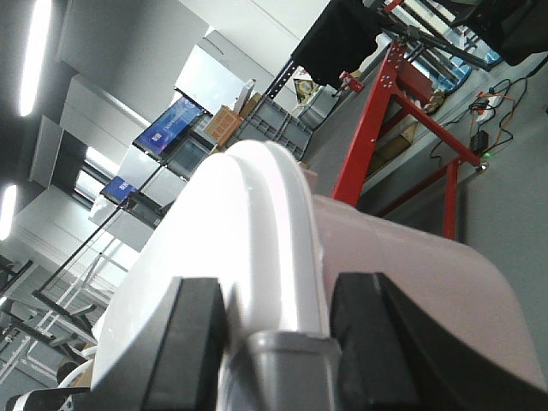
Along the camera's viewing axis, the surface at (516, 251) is 63.5 inches out.
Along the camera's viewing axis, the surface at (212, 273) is 6.6 inches out.
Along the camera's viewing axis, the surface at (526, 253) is 61.7 inches out.
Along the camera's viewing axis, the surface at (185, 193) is 10.2 inches out.
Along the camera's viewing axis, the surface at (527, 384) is 2.7 inches out.
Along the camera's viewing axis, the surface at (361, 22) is 87.7 inches out.
